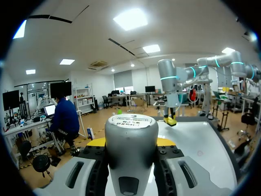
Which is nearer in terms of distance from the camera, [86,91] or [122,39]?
[122,39]

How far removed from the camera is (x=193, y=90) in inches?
137.70

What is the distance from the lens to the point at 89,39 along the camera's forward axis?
5.724 ft

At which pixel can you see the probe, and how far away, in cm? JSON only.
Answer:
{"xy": [131, 135], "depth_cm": 6.3}

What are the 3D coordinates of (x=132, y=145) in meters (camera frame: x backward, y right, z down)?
(-0.063, 0.000, 0.036)

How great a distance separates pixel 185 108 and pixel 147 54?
3.143 m

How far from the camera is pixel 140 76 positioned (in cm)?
535.9

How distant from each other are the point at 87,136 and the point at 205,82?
3.221 metres

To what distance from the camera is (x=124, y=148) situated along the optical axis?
64mm

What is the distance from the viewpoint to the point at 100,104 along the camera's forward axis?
17.503 feet

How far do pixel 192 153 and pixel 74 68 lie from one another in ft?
16.923

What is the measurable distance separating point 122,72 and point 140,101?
2947mm

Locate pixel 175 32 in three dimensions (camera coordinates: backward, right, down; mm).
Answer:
(-1672, 1242, -1990)

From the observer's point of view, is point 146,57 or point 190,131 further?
point 146,57

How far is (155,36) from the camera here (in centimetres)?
201.0

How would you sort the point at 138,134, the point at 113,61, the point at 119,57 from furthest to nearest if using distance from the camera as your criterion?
the point at 113,61 > the point at 119,57 > the point at 138,134

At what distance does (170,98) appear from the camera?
46.5cm

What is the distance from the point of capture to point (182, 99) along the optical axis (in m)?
1.442
